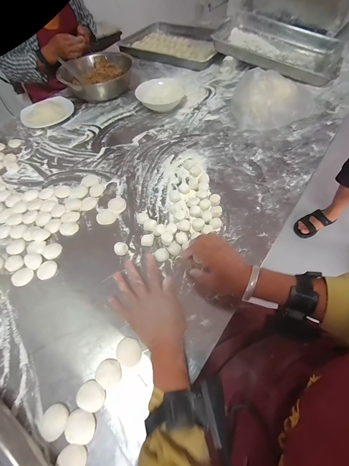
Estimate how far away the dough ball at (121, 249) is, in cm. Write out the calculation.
Opposite edges: (113, 249), (128, 249)
True span ≈ 3.1 cm
Apparent span = 128 - 113 = 15 px
Focal length ≈ 210 px
Depth = focal length · true span / apparent span = 210 · 3.1 / 15 = 43.4 cm
